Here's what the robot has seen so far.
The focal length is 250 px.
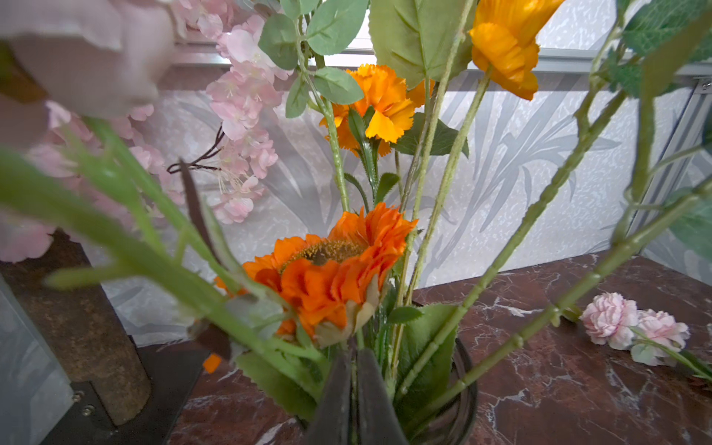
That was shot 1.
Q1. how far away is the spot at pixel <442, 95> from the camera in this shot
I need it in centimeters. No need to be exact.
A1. 14 cm

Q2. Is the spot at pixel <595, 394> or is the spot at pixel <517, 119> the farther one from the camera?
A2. The spot at pixel <517, 119>

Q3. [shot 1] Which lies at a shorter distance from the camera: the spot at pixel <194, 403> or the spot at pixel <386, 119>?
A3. The spot at pixel <386, 119>

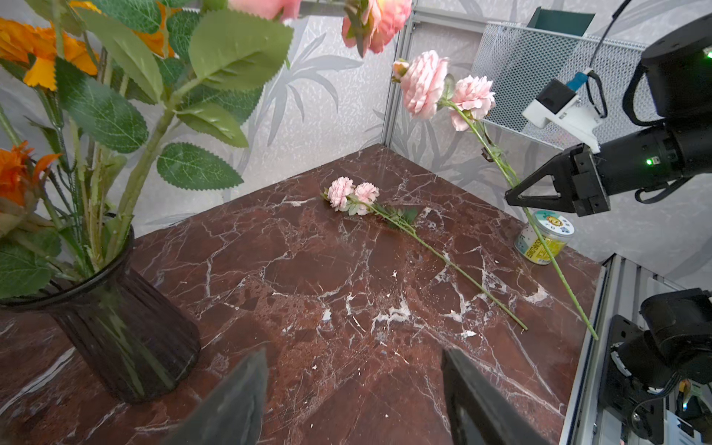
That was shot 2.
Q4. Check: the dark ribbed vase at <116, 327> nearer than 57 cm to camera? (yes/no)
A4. Yes

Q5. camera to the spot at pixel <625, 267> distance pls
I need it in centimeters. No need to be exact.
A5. 59 cm

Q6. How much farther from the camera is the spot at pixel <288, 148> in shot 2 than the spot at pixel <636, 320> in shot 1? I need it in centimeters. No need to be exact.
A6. 35 cm

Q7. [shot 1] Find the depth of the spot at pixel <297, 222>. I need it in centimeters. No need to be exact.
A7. 42 cm

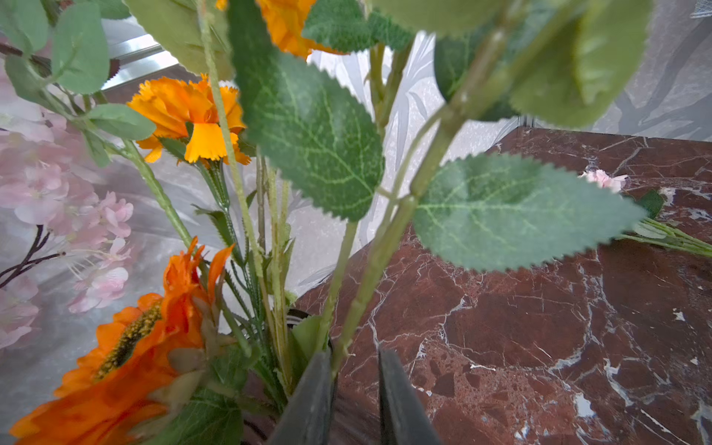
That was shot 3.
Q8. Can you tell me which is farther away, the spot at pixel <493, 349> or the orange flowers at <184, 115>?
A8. The spot at pixel <493, 349>

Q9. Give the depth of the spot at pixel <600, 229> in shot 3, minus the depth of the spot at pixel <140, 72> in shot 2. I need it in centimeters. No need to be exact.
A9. -7 cm

